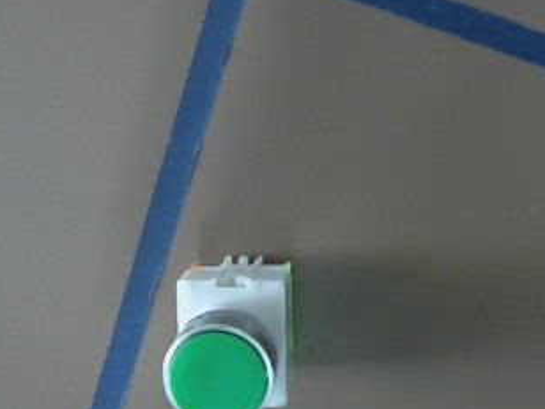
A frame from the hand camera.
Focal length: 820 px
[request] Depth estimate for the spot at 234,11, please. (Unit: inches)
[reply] 9.6
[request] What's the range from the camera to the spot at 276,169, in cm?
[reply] 25.0
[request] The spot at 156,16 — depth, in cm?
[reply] 24.7
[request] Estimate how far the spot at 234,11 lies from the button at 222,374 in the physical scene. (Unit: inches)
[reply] 4.2
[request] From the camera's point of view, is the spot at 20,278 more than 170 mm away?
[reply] Yes
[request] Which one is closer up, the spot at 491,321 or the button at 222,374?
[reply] button at 222,374
